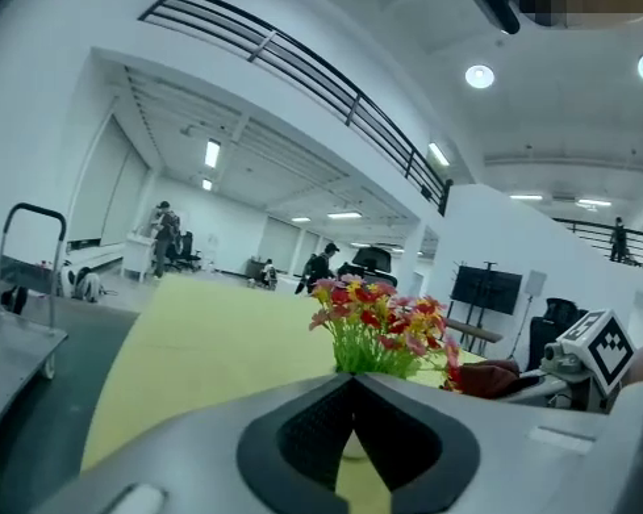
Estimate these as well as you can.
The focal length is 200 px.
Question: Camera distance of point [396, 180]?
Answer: 3.2 m

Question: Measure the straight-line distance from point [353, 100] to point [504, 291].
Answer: 4.1 m

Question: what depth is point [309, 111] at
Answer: 2.2 m

